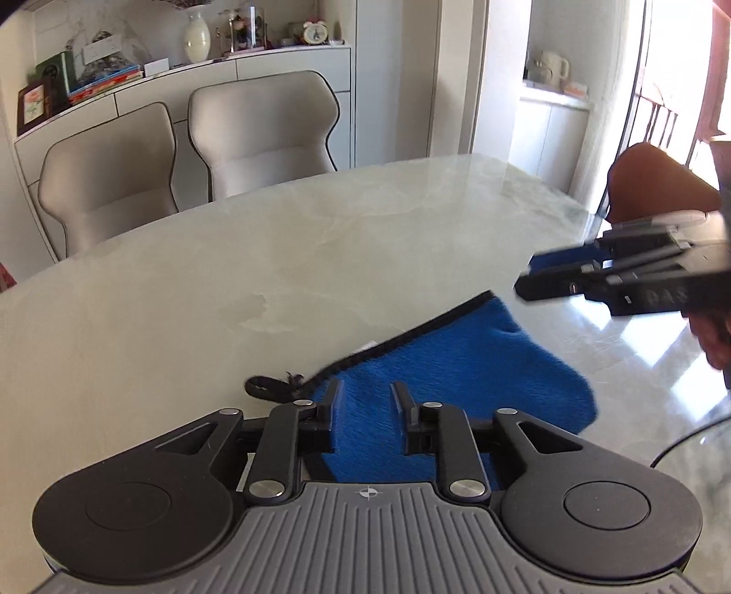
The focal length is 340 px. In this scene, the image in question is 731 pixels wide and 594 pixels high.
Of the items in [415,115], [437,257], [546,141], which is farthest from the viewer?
[546,141]

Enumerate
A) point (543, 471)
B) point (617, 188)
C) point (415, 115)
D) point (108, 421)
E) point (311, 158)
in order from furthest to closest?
point (415, 115), point (311, 158), point (617, 188), point (108, 421), point (543, 471)

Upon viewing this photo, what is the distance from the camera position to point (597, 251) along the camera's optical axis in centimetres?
19.4

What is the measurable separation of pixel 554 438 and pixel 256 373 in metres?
0.238

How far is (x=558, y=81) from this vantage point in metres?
1.609

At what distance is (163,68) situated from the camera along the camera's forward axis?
85.1cm

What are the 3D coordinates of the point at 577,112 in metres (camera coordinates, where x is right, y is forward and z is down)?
(1.286, 1.538, -1.195)

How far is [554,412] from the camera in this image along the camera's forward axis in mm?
201

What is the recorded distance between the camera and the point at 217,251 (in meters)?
0.386

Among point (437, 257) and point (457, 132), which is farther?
point (457, 132)

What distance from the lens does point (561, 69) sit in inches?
61.83

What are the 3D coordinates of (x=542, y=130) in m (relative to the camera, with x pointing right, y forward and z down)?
(0.969, 1.518, -0.978)

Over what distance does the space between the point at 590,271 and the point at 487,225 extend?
0.985ft

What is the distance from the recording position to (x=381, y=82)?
112.8 centimetres

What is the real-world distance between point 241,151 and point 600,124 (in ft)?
6.757

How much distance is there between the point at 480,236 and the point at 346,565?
429 millimetres

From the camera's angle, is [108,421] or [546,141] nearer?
[108,421]

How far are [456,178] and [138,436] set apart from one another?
1.899ft

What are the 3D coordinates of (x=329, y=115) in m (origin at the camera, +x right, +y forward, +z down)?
(-0.113, 0.932, -0.591)

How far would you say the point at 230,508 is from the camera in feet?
0.171

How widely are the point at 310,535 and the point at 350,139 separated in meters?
1.388

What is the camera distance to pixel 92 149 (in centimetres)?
65.5

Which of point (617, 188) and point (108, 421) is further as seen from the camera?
point (617, 188)
